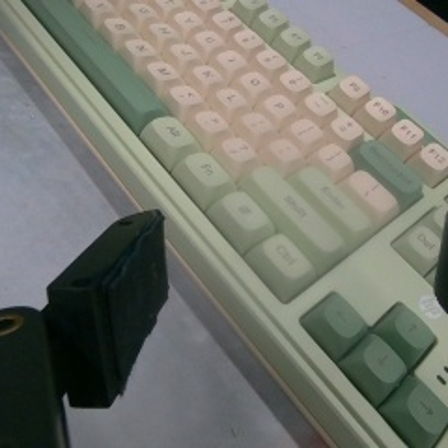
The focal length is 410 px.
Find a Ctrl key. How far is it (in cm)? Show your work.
Position in the image: (277, 260)
Opposite edges: (262, 243), (302, 290)
Span in the image = sqrt((302 - 262)**2 + (290 - 243)**2) = 62 px
Actual span ~ 2.2 cm
Distance = focal length * actual span / span in the image = 410 * 2.2 / 62 = 14.5 cm
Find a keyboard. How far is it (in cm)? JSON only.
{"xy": [305, 183], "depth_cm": 17.1}
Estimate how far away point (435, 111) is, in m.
0.309
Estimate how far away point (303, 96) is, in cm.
20.7
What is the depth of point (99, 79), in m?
0.180
